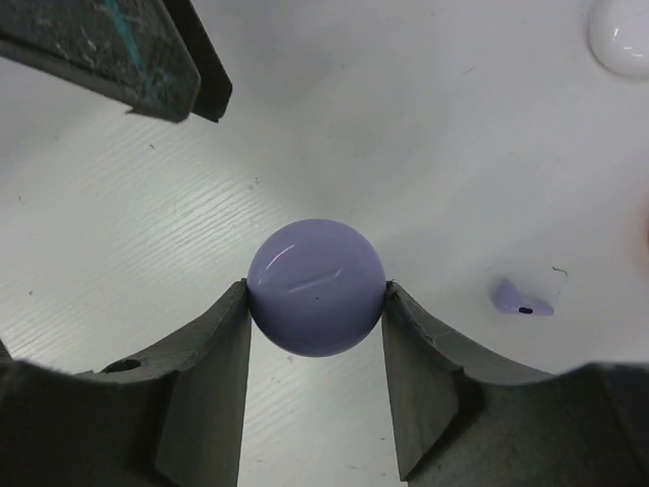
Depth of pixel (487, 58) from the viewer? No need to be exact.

22 cm

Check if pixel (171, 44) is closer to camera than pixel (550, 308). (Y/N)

Y

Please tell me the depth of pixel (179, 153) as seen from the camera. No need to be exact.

23 cm

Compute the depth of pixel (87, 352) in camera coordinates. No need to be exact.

24 cm

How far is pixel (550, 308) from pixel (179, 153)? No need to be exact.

23 cm

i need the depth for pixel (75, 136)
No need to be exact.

24 cm

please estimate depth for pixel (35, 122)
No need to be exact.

24 cm

